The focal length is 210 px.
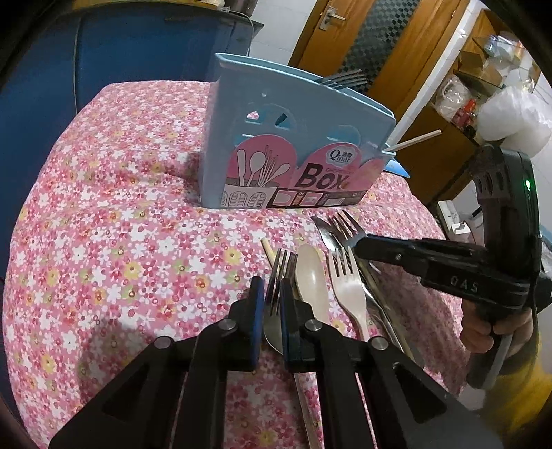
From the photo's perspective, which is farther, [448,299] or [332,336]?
[448,299]

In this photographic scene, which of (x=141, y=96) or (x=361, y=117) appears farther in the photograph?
(x=141, y=96)

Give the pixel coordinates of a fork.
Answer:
(281, 273)

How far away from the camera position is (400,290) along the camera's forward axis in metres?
0.18

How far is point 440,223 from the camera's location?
0.47m

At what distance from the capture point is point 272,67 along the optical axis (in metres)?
0.14

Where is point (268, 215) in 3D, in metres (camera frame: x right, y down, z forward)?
(-0.006, -0.013, 0.177)

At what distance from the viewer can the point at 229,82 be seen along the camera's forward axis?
0.10 m

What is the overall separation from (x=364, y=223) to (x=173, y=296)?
19.6 centimetres

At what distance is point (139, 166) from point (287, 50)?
56.01 inches

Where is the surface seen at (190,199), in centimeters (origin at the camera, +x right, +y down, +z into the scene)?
(-7.3, -2.7, 17.1)

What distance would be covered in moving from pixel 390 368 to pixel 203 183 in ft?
0.54

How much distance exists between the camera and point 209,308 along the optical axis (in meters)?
0.12

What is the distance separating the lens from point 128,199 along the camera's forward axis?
0.14 metres

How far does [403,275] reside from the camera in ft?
0.63

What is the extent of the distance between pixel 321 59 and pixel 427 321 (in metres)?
1.38

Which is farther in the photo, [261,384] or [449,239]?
[449,239]

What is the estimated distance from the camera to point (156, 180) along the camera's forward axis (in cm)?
16.2
